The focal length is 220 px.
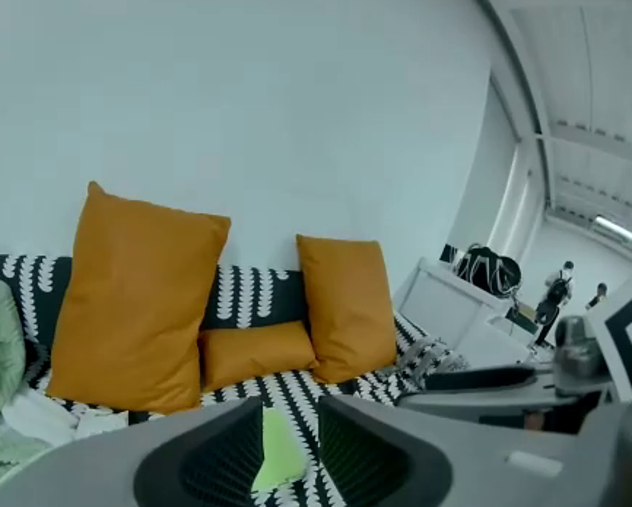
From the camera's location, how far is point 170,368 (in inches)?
14.67

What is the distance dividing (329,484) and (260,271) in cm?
63.5

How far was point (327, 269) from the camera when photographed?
746 mm

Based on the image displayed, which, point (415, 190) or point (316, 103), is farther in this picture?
point (415, 190)

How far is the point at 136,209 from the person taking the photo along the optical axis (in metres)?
0.399

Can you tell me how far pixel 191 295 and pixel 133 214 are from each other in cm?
22.8

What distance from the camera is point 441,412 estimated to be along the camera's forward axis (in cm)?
9.1

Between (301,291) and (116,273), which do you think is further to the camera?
(301,291)

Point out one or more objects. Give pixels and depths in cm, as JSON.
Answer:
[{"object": "book", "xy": [276, 452], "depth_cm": 34.4}]

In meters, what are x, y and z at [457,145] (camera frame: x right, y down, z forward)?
(0.843, -0.661, 1.186)

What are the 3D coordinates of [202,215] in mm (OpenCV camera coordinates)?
(-287, -104, 522)

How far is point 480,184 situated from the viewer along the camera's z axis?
68.77 inches

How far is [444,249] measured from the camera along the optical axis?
1623 mm

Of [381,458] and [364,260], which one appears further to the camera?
[364,260]

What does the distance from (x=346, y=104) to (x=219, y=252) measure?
2.198 feet

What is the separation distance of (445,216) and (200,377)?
153.7 centimetres

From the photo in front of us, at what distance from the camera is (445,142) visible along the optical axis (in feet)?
3.655

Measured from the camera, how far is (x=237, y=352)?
1.778ft
